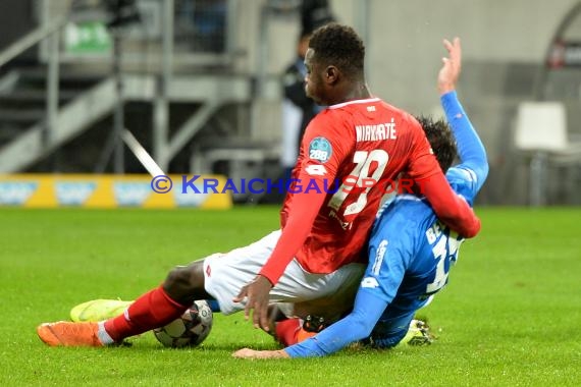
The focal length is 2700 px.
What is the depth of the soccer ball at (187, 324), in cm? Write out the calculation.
Edge pixels: (161, 344), (211, 310)
Actual size ≈ 30.6 cm
Size in the image = √((211 − 161)² + (344 − 310)²) = 60 px
Distance = focal length × actual size ÷ size in the image = 2700 × 30.6 ÷ 60 = 1377.0 cm
